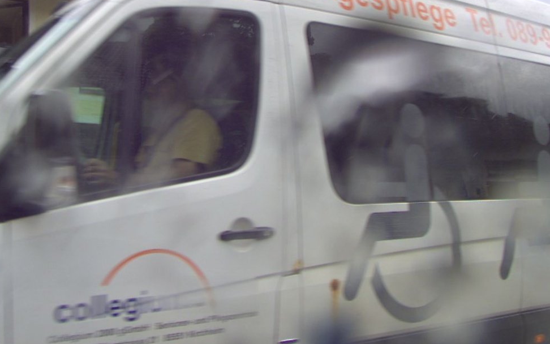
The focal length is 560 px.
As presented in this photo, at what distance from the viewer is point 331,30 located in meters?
2.61

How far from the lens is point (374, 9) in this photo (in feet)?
9.12

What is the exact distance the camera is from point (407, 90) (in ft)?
9.20

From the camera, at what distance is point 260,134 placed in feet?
6.72

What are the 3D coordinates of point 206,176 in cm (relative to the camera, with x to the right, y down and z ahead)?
(-25, 2, 207)

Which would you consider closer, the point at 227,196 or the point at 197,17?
the point at 227,196

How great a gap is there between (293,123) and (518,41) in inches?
71.5

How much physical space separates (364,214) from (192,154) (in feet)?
2.89

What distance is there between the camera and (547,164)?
3.49 m

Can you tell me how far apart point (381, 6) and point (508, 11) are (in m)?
1.11

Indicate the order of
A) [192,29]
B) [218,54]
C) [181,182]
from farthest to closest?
[192,29] > [218,54] > [181,182]

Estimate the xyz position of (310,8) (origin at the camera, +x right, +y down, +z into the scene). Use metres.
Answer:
(0.15, -0.69, 2.52)

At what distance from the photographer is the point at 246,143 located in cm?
210

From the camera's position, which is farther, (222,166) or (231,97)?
(231,97)

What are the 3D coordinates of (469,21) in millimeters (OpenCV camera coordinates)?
(1036, -786, 3241)

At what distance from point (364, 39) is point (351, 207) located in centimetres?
74

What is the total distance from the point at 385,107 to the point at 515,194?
1028mm

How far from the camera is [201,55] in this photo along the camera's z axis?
2.19 m

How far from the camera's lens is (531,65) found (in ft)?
11.3

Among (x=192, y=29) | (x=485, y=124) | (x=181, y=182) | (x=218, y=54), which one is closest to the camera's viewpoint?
(x=181, y=182)

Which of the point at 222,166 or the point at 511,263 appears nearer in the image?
the point at 222,166

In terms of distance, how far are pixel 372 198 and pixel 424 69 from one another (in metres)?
0.69

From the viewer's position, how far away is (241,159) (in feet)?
6.69
